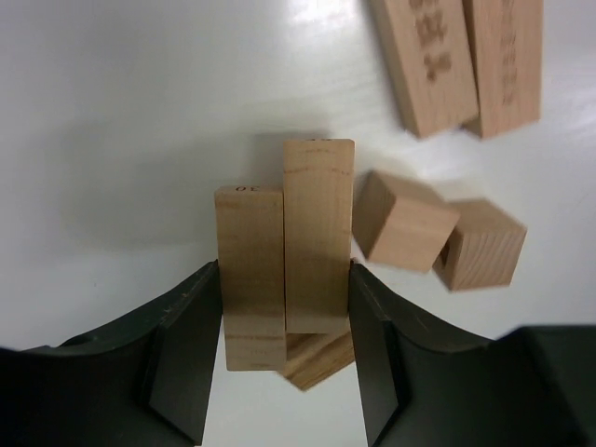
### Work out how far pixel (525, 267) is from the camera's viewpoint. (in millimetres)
198 mm.

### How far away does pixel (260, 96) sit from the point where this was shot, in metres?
Maybe 0.137 m.

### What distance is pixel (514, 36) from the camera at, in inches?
Roughly 5.0 in from the viewpoint.

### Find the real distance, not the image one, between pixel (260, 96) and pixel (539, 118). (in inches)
Roughly 4.7 in.

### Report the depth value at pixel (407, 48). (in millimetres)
Maybe 125 mm.

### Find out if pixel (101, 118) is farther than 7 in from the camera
no

